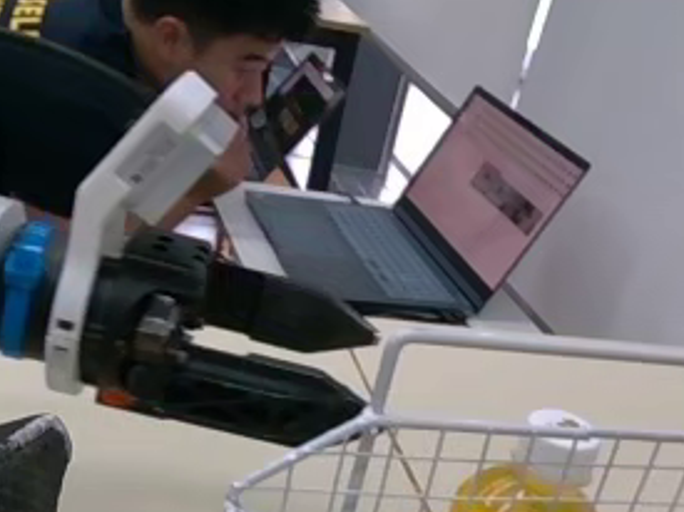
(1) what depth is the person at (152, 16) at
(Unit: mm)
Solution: Somewhere near 1049 mm.
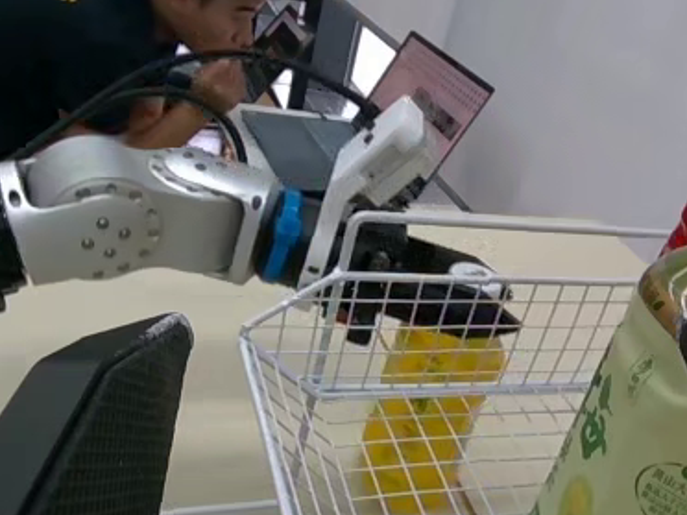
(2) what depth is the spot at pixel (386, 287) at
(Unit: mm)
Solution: Somewhere near 350 mm.
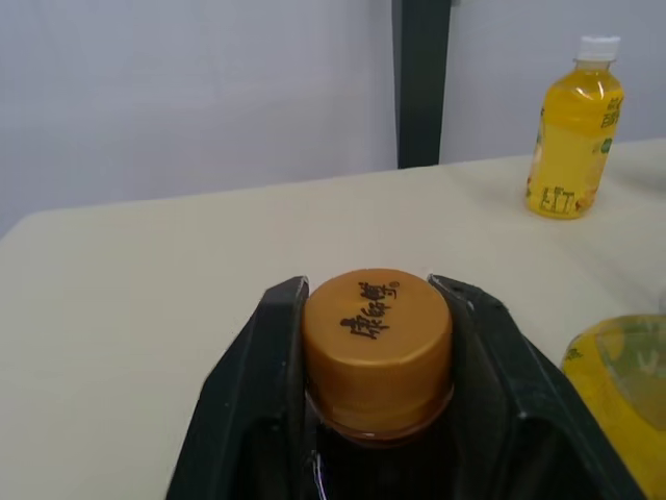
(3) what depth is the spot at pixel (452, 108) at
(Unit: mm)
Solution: Somewhere near 654 mm.
